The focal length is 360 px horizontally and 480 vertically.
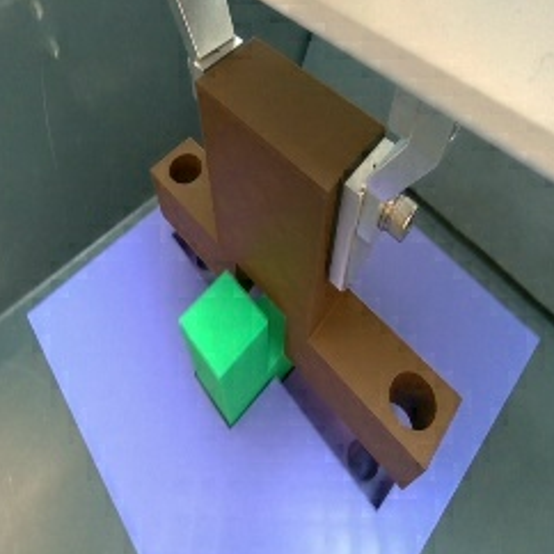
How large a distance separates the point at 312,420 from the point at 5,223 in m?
0.25

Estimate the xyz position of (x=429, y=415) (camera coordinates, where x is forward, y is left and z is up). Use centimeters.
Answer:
(15.7, -6.6, -4.5)

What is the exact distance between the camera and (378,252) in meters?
0.25

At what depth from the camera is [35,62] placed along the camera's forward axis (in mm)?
238

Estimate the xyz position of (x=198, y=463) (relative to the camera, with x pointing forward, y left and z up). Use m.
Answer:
(0.188, 0.042, -0.075)

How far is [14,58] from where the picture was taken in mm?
230

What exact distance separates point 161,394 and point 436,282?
0.18m

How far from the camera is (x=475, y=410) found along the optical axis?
0.20 meters

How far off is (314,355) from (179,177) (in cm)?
12.0

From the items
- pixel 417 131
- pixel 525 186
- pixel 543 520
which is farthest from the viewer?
pixel 525 186

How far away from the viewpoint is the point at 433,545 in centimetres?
22.3

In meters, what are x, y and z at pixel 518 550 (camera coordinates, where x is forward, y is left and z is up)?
(0.224, -0.149, -0.127)

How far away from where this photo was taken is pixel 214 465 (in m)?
0.19

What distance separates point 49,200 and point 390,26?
0.29 metres

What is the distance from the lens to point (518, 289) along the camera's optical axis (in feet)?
1.00

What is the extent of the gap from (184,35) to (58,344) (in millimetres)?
163

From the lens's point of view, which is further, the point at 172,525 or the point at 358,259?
the point at 172,525

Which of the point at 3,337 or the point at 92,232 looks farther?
the point at 92,232

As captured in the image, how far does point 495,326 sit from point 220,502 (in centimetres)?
18.3

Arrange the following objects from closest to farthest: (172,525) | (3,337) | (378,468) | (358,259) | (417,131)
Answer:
1. (417,131)
2. (358,259)
3. (172,525)
4. (378,468)
5. (3,337)

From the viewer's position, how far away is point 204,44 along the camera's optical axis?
0.431 feet

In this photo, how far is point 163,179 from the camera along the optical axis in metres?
0.20

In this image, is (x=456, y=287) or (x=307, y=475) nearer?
(x=307, y=475)
